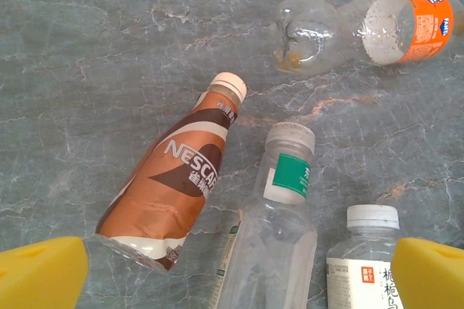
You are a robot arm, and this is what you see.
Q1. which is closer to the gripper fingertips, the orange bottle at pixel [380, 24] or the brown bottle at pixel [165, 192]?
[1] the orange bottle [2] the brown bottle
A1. [2]

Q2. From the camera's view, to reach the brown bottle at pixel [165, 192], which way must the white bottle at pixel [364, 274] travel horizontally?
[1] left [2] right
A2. [1]

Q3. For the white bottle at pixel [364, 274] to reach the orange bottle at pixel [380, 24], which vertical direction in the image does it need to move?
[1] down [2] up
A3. [2]

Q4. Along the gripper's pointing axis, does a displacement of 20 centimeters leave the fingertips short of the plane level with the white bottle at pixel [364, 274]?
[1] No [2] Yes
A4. [1]

